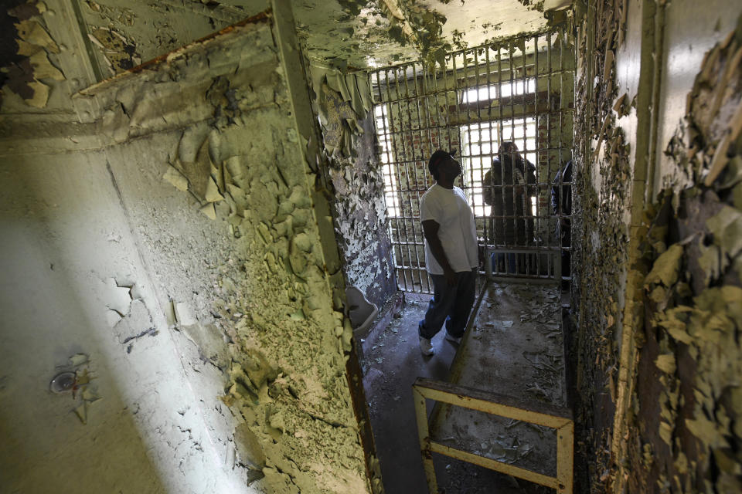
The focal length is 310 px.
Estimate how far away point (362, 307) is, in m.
1.699
